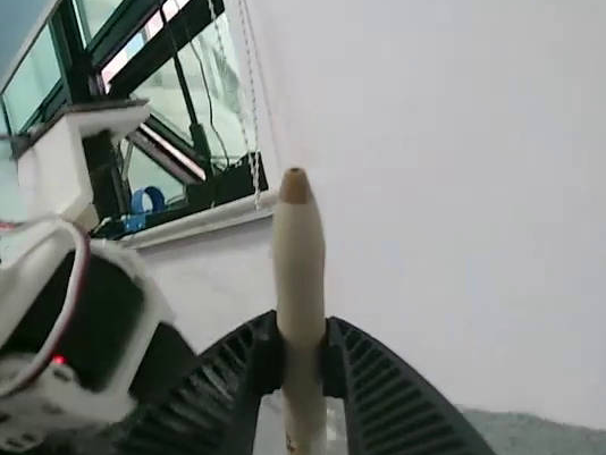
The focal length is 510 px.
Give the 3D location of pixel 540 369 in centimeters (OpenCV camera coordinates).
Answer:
(20.6, 12.3, 43.4)

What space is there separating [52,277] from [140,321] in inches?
1.01

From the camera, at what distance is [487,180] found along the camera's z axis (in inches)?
16.93

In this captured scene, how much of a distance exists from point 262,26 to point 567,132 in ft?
1.217

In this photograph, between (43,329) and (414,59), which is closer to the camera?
(43,329)

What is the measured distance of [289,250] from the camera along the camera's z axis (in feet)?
0.376

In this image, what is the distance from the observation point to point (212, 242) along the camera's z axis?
30.37 inches

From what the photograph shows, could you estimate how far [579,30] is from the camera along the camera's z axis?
357 millimetres

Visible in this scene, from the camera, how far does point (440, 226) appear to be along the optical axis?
473 mm

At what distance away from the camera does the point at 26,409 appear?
0.434 ft

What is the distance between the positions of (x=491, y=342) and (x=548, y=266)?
0.310ft

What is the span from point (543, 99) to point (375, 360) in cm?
34.6

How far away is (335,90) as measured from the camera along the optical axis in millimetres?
539

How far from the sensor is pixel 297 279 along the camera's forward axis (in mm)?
116

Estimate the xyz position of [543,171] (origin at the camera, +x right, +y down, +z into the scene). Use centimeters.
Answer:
(19.0, -4.4, 39.5)

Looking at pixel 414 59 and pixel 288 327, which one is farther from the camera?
pixel 414 59

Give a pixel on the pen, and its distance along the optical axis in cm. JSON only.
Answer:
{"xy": [301, 258], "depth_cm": 11.5}

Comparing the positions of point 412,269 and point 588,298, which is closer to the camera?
point 588,298
